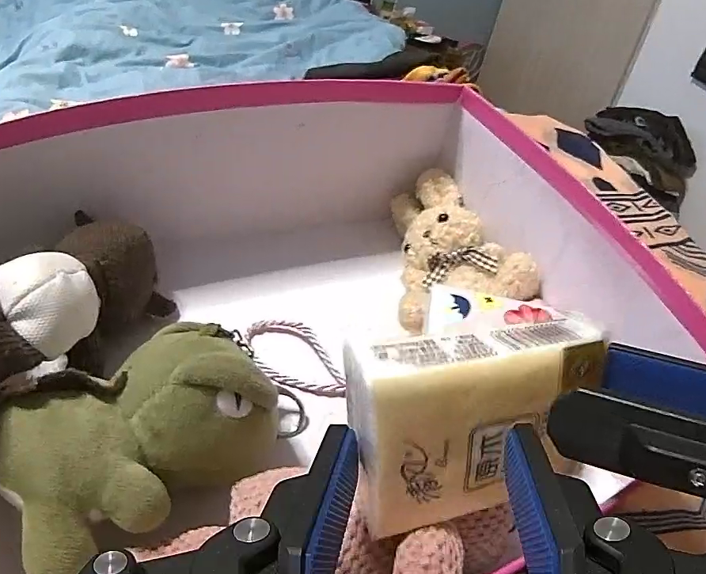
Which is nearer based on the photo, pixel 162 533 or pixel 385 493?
pixel 385 493

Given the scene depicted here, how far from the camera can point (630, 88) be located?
4.783 ft

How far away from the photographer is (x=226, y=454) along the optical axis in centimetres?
16.2

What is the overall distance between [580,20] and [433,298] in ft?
6.42

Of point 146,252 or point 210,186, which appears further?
point 210,186

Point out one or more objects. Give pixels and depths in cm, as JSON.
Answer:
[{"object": "yellow tissue pack", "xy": [466, 412], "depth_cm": 10.9}, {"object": "pink box", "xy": [209, 104], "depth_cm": 23.0}]

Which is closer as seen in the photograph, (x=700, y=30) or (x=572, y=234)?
(x=572, y=234)

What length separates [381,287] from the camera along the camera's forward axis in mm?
291

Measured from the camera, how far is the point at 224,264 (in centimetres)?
28.3

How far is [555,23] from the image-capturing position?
5.673ft

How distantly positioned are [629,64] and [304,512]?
1.89 meters

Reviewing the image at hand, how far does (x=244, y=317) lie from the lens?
259 mm

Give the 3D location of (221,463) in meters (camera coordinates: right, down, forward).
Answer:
(-0.049, 0.061, 0.162)

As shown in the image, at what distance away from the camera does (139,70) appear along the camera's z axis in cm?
72.8

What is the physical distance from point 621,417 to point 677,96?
170.5cm

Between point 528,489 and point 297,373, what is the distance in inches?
6.48

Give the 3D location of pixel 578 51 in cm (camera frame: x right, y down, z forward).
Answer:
(86.2, -96.8, 164.7)

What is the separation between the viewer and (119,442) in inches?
5.57
